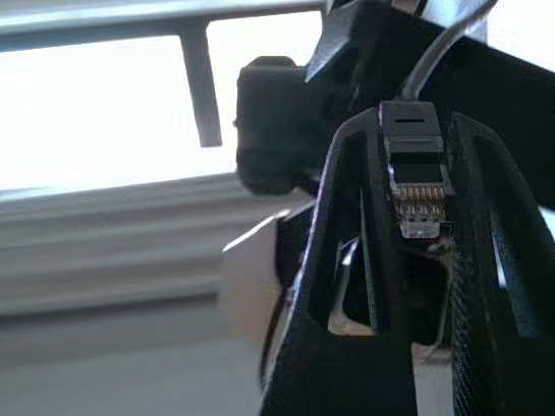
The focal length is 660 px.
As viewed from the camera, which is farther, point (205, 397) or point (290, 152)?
point (205, 397)

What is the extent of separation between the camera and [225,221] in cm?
344.6

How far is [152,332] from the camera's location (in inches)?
149.02

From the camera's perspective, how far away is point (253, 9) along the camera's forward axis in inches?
121.27

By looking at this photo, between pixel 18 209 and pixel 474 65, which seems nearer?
pixel 474 65

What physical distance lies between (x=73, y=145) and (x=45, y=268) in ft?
2.198

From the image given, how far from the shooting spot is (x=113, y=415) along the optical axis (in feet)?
11.214

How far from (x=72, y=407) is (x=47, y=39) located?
182.8cm

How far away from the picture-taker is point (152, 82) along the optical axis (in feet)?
10.852

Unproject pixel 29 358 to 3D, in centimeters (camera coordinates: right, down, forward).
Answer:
(-135.1, 82.0, 388.9)

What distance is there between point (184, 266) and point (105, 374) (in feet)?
2.357

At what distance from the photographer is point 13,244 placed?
11.738ft

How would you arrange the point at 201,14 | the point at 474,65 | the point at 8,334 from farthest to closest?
the point at 8,334 > the point at 201,14 > the point at 474,65

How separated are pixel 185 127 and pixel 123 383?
1.377 meters

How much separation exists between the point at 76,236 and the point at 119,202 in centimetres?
30.9

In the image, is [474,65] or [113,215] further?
[113,215]

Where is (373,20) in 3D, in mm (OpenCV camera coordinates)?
(35, -68, 234)

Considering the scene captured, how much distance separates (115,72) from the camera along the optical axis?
3.302 metres

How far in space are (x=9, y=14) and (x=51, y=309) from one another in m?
1.584

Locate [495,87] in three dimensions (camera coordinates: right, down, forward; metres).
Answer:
(0.084, -0.046, 0.244)

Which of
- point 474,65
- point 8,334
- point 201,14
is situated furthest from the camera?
point 8,334

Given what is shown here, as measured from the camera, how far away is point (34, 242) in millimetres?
3567

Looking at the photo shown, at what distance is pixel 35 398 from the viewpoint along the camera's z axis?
3.631m
